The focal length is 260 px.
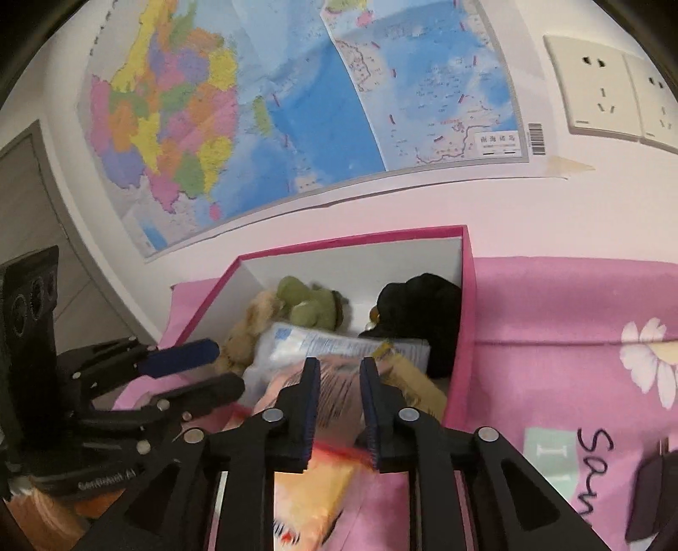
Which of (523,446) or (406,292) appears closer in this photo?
(523,446)

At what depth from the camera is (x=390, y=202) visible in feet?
0.80

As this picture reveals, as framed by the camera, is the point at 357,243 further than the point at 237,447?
Yes

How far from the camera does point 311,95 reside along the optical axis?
18.8cm

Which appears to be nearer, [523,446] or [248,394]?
[523,446]

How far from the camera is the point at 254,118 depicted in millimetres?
223

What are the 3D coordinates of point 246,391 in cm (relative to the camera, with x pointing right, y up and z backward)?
(-7.7, -7.6, -19.5)

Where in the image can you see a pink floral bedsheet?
[572,338]

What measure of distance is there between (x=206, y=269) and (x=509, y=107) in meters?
0.55

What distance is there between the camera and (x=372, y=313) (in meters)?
0.27

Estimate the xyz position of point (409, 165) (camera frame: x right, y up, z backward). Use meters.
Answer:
(0.061, 0.119, -0.207)

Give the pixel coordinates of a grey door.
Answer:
(33, 203)

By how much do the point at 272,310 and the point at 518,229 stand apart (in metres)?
0.24

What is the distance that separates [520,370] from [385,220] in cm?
19.6

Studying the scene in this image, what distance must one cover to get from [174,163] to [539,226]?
0.49 metres

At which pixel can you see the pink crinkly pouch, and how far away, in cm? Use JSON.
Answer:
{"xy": [335, 382], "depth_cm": 14.0}

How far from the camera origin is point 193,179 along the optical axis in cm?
32.1

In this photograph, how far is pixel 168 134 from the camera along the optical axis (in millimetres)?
275

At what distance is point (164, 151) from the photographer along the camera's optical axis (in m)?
0.30

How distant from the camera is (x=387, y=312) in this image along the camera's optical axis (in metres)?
0.24
